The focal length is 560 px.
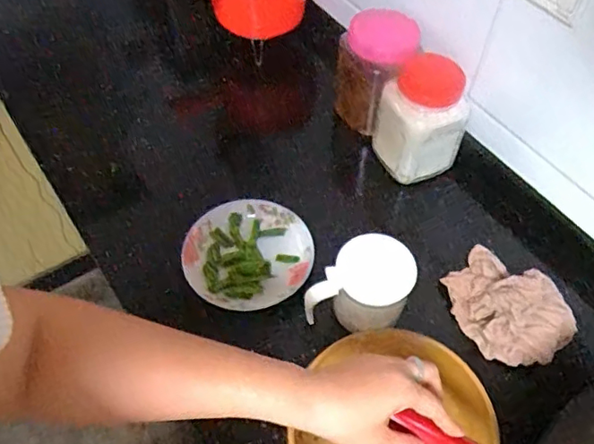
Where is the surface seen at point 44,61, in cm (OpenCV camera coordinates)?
(-51.0, -32.6, 116.2)

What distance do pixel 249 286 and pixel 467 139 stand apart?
401 millimetres

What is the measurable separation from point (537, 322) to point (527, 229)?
7.97 inches

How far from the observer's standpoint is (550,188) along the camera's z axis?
2.668 ft

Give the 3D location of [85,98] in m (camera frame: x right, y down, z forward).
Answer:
(-0.448, -0.264, 1.216)

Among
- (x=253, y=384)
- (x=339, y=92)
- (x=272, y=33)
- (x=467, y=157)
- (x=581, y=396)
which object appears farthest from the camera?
(x=272, y=33)

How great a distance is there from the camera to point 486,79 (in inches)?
32.00

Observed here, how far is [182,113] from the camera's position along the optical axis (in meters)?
1.23

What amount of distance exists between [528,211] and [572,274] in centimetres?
11.3

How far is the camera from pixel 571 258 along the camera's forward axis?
0.82 m

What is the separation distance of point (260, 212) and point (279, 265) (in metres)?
0.09

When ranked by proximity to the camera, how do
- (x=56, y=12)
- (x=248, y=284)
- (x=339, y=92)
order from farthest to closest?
1. (x=56, y=12)
2. (x=339, y=92)
3. (x=248, y=284)

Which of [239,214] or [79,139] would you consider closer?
[239,214]

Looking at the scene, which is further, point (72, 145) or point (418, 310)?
point (72, 145)

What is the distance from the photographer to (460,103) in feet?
2.56

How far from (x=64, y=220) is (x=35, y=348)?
1.03m

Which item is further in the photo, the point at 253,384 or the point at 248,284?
the point at 248,284

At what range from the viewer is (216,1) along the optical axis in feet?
3.24

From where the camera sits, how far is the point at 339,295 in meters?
0.68

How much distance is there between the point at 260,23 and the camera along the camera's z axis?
3.396ft

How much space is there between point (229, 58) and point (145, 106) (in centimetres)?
23.4

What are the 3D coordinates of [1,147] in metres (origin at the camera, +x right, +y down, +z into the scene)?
(-0.599, -0.152, 1.170)

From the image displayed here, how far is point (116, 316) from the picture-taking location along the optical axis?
42.3cm
